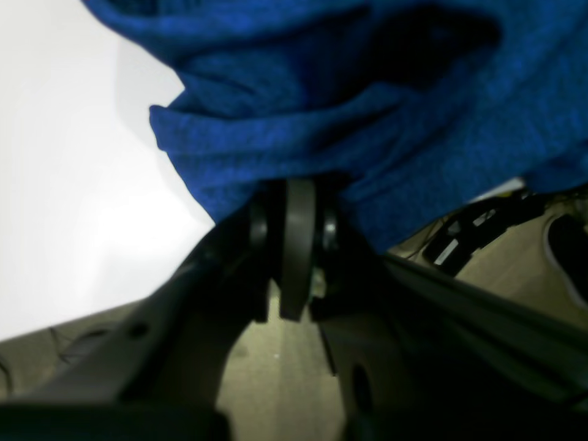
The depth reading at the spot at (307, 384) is 930 millimetres.
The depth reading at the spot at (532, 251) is 991 millimetres.
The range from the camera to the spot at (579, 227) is 953 millimetres.
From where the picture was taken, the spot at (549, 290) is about 1007 millimetres away.
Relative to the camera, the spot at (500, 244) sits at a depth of 979 millimetres.
